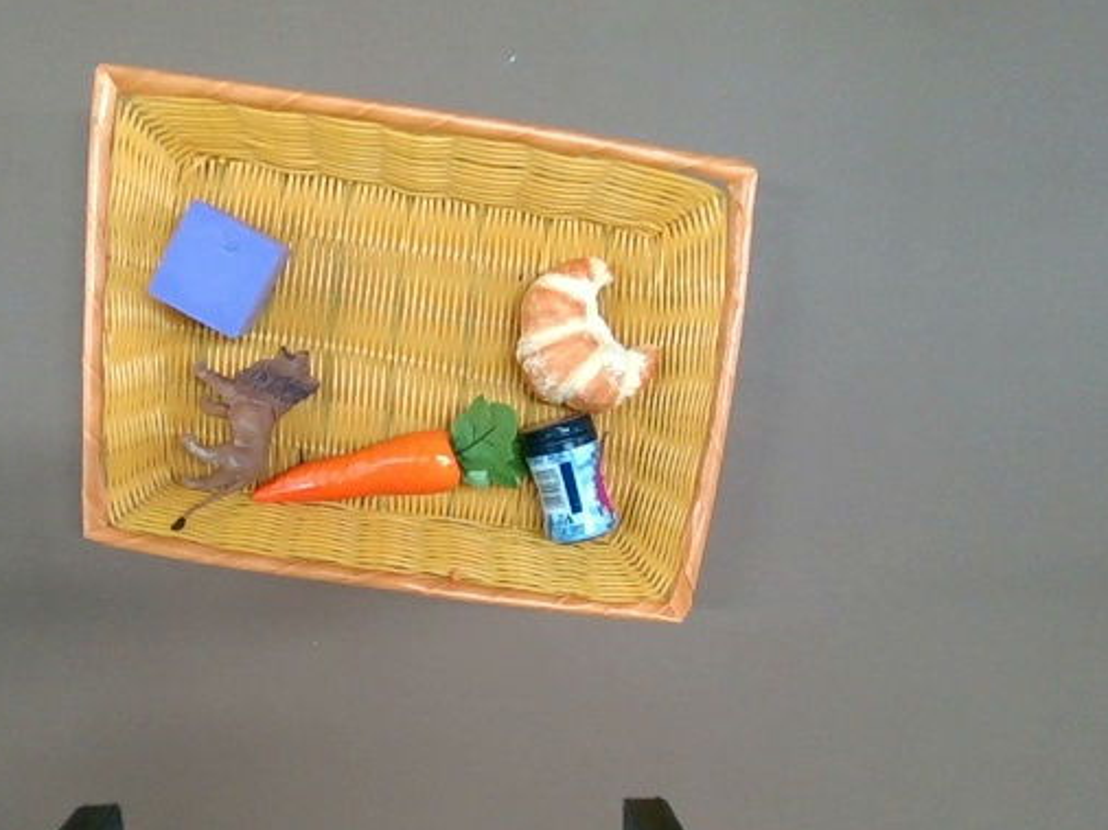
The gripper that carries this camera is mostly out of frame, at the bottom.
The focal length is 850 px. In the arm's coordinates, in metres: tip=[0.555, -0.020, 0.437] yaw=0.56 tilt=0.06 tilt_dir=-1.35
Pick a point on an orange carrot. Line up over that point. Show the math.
Orange carrot: pixel (417, 463)
Where the gripper would land: (423, 491)
Error right in the image ≈ -0.004 m
Error up in the image ≈ 0.019 m
Image right, in the arm's axes = (cos(yaw), sin(yaw)) = (cos(0.56), sin(0.56)) = (0.847, 0.531)
Image up, in the arm's axes = (-sin(yaw), cos(yaw)) = (-0.531, 0.847)
Move = error right × image right + error up × image up = -0.004 × (0.847, 0.531) + 0.019 × (-0.531, 0.847) = (-0.013, 0.014) m
Target = tip + move = (0.555, -0.020) + (-0.013, 0.014) = (0.542, -0.006) m
Distance to move = √((-0.013)² + 0.014²) = 0.019 m
Already lined up (within 0.02 m)? 0.019 < 0.02, so yes
